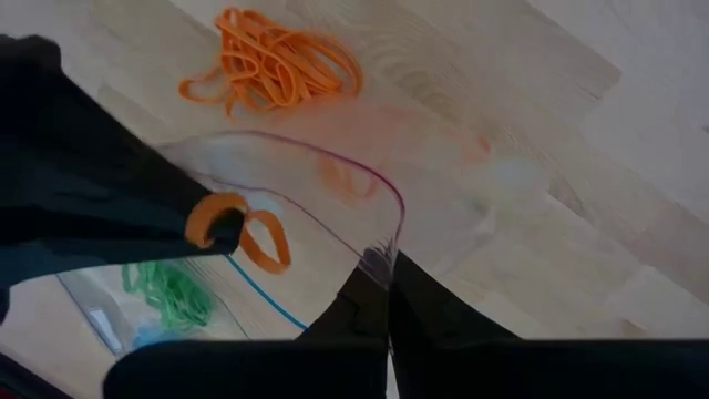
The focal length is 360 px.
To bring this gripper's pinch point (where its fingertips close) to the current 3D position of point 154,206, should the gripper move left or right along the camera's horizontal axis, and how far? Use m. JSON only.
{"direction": "left", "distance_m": 0.069}

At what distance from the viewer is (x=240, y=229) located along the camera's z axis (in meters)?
0.12

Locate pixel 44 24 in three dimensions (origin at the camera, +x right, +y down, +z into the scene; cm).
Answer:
(-25.0, -14.2, 28.4)

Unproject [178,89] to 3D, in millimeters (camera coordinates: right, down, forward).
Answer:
(-141, -90, 282)

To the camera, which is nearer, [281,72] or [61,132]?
[61,132]

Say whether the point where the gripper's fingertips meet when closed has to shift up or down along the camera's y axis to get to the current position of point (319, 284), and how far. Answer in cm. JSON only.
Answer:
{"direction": "down", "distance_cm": 5.3}

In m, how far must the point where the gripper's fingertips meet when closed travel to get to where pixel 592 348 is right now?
0.07

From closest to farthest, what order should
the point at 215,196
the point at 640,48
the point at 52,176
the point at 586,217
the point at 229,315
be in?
the point at 52,176 → the point at 215,196 → the point at 640,48 → the point at 586,217 → the point at 229,315

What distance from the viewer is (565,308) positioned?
0.28m

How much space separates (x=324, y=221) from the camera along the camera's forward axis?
0.30 metres

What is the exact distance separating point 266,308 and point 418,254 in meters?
0.15

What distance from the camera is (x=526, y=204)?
0.26 meters

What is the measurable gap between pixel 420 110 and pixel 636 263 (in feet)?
0.64

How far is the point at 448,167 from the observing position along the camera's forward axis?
265 mm

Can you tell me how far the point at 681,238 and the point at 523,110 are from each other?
0.482ft

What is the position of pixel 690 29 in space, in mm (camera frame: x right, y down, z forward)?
(200, -104, 213)

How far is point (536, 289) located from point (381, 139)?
17.1 centimetres

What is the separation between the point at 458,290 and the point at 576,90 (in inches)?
6.72

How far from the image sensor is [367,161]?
274mm

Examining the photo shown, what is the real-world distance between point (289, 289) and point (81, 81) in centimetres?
24.8

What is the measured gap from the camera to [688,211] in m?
0.24

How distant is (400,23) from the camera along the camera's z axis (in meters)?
0.24

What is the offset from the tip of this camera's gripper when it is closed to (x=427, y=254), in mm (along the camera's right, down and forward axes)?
(46, 23, 181)

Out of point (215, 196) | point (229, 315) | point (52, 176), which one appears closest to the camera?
point (52, 176)

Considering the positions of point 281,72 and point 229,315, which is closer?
point 281,72

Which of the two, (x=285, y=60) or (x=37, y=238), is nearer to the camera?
(x=37, y=238)

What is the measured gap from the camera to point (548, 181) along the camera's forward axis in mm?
255
